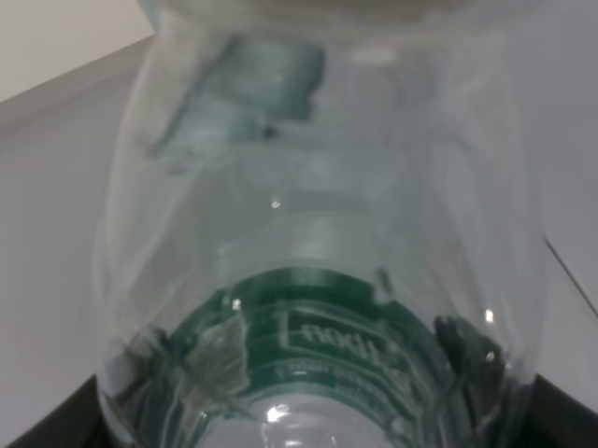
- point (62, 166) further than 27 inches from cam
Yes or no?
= No
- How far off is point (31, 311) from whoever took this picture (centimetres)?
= 37.8
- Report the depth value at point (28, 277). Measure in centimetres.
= 38.1
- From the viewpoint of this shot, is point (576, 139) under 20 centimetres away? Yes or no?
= No
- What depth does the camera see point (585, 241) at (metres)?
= 0.336
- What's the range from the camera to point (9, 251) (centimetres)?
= 38.1
